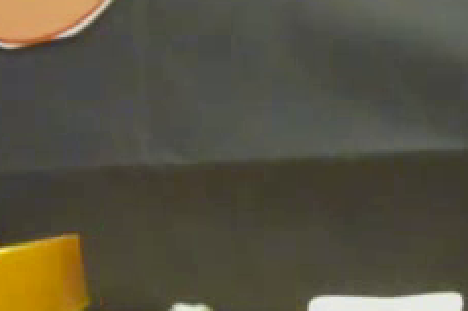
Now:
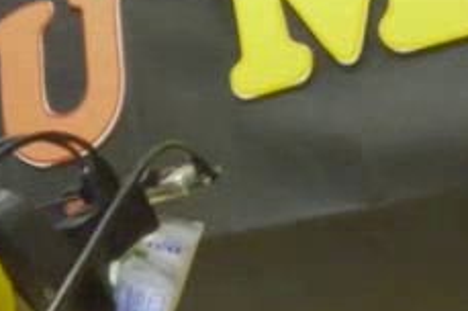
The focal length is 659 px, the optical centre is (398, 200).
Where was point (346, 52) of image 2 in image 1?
out of view
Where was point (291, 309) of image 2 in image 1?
[337, 268]
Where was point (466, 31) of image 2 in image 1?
out of view
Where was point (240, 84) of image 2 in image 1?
out of view
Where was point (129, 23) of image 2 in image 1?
out of view
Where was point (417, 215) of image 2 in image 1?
out of view
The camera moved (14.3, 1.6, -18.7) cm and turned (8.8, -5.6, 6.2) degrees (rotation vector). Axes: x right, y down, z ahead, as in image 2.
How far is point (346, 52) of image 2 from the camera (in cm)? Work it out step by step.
Same point in image 1: out of view, so can't triangulate
Estimated depth ≈ 71.7 cm
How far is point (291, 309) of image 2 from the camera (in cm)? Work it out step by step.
Same point in image 1: (337, 268)
Lens distortion: too large to triangulate
Estimated depth ≈ 76.9 cm
